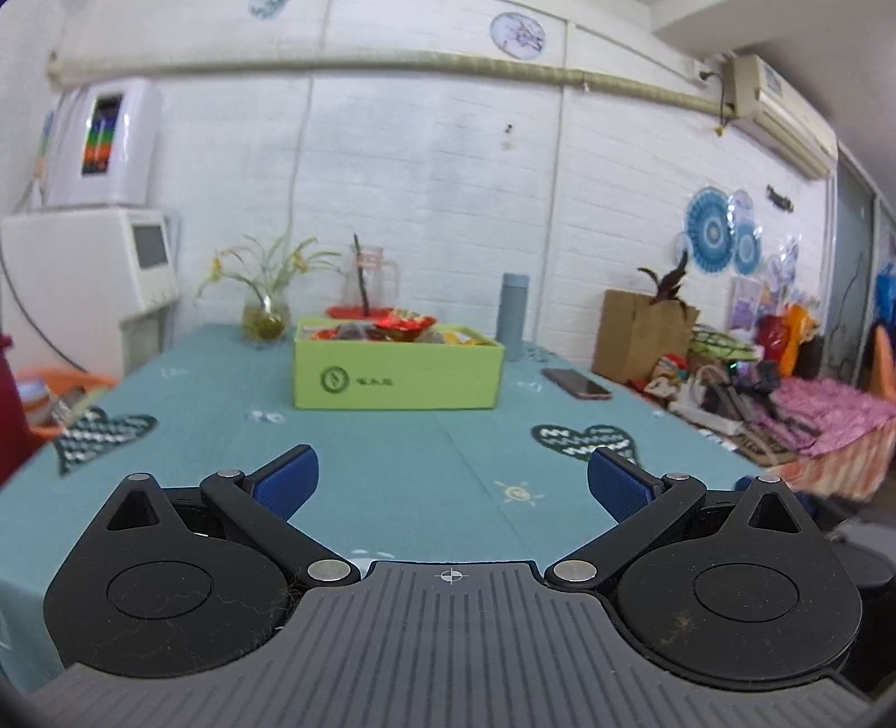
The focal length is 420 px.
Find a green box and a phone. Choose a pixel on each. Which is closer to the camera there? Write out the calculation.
Green box: at (337, 375), depth ≈ 51.6 cm
Phone: at (577, 385), depth ≈ 75.0 cm
Depths: 51.6 < 75.0
Answer: green box
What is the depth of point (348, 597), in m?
0.053
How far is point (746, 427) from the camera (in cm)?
81.1
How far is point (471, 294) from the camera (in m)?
1.096
